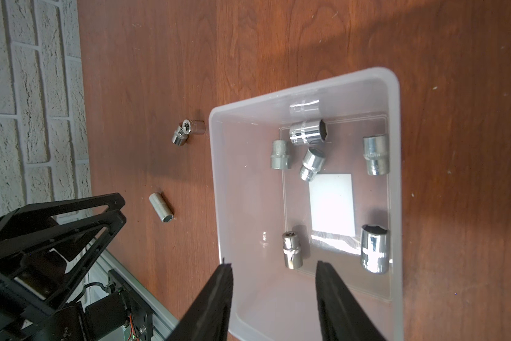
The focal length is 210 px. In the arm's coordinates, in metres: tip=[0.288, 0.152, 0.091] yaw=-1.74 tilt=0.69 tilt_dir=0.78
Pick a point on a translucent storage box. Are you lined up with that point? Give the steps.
Translucent storage box: pixel (264, 206)
Going straight down, the gripper lands at: (335, 219)
Offset right in the image ~ -0.053 m
Offset up in the image ~ 0.007 m
Image right, in the arm's axes = (cos(yaw), sin(yaw)) = (cos(-1.74), sin(-1.74)) = (-0.168, -0.986)
Image up, in the arm's axes = (-sin(yaw), cos(yaw)) = (0.986, -0.168)
Move = offset right * image right + offset up * image up = -0.053 * (-0.168, -0.986) + 0.007 * (0.986, -0.168) = (0.016, 0.051) m
Goal = tip + move = (0.288, 0.152) + (0.016, 0.051) = (0.304, 0.203) m
Length of the move = sqrt(0.016**2 + 0.051**2) = 0.053 m
Lined up (within 0.02 m)? 0.053 >= 0.02, so no
